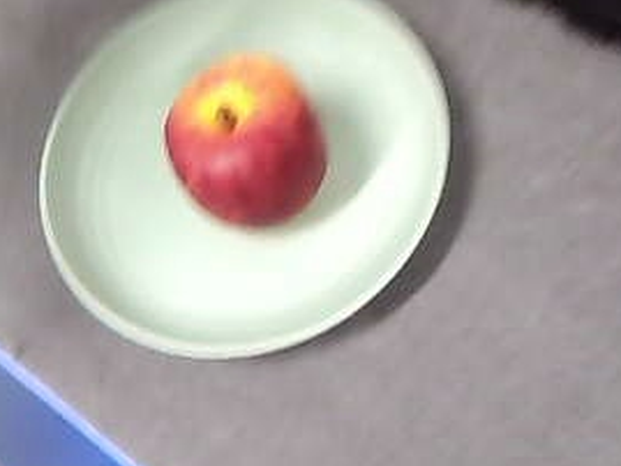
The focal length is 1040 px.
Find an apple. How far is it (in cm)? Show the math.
Position in the image: (243, 137)
Opposite edges: (203, 73), (290, 217)
Size in pixels = sqrt((290 - 203)^2 + (217 - 73)^2) = 168 px
Physical size: about 7.6 cm
Distance from the camera = focal length * physical size / size in pixels = 1040 * 7.6 / 168 = 47.0 cm
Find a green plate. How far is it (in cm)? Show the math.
Position in the image: (197, 287)
Opposite edges: (94, 313), (393, 15)
Size in pixels = sqrt((393 - 94)^2 + (313 - 15)^2) = 422 px
Physical size: about 20.6 cm
Distance from the camera = focal length * physical size / size in pixels = 1040 * 20.6 / 422 = 50.8 cm
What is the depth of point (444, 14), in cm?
52.8
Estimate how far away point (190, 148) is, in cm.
46.1
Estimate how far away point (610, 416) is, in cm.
44.5
